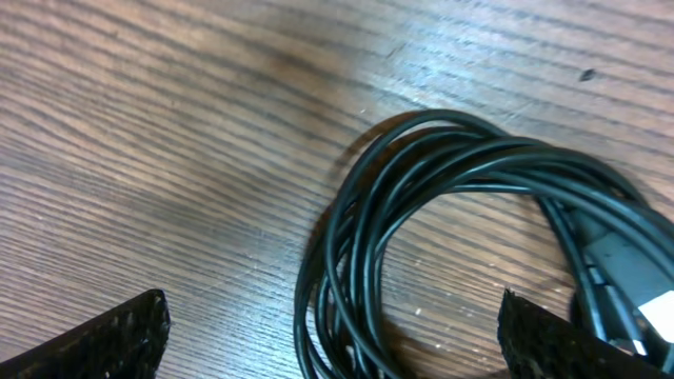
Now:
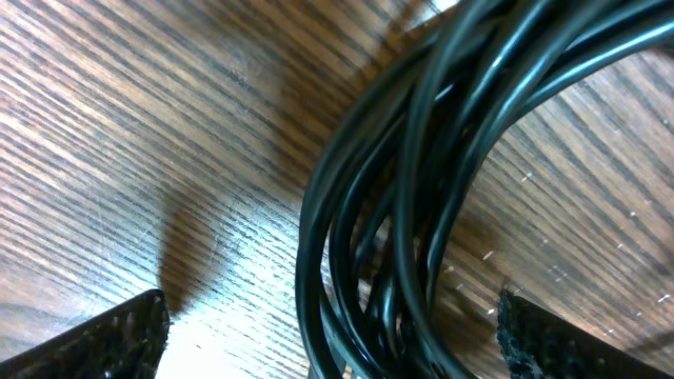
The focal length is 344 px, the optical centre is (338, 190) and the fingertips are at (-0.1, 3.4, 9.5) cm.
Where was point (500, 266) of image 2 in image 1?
[429, 316]
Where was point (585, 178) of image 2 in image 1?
[451, 254]
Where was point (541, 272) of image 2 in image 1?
[456, 313]
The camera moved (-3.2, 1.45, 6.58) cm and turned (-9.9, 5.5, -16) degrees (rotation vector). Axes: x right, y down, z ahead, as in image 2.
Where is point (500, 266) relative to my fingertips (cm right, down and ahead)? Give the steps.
Same point in image 1: (429, 316)
Lens distortion: small
Without the rotation = (429, 316) rotated by (9.9, -5.5, 16) degrees = (364, 265)
Parallax in x = 364 − 500 = -136 px
Pixels from centre = 364 − 338 = 26 px
Depth = (focal length × move right − pixels from centre × move ahead) ÷ parallax = (344 × (-3.2) − 26 × 6.58) ÷ (-136) = (-1100.8 − 171.08) ÷ (-136) = -1271.88 ÷ (-136) = 9.4 cm
Right of the camera = (x − centre x) × depth ÷ focal length = (500 − 338) × 9.4 ÷ 344 = 4.4 cm
Down from the camera = (y − centre y) × depth ÷ focal length = (266 − 190) × 9.4 ÷ 344 = 2.1 cm
Offset = (right, down, depth) − fingertips = (4.4, 2.1, 9.4) − (-0.1, 3.4, 9.5) = (4.5, -1.3, -0.1) cm
Between the fingers? maybe
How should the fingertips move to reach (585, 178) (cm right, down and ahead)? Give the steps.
Same point in image 1: (451, 254)
Lens distortion: small
Without the rotation = (451, 254) rotated by (9.9, -5.5, 16) degrees = (401, 216)
Parallax in x = 401 − 585 = -184 px
Pixels from centre = 401 − 338 = 63 px
Depth = (focal length × move right − pixels from centre × move ahead) ÷ parallax = (344 × (-3.2) − 63 × 6.58) ÷ (-184) = (-1100.8 − 414.54) ÷ (-184) = -1515.34 ÷ (-184) = 8.2 cm
Right of the camera = (x − centre x) × depth ÷ focal length = (585 − 338) × 8.2 ÷ 344 = 5.9 cm
Down from the camera = (y − centre y) × depth ÷ focal length = (178 − 190) × 8.2 ÷ 344 = -0.3 cm
Offset = (right, down, depth) − fingertips = (5.9, -0.3, 8.2) − (-0.1, 3.4, 9.5) = (6.0, -3.7, -1.3) cm
Between the fingers? no
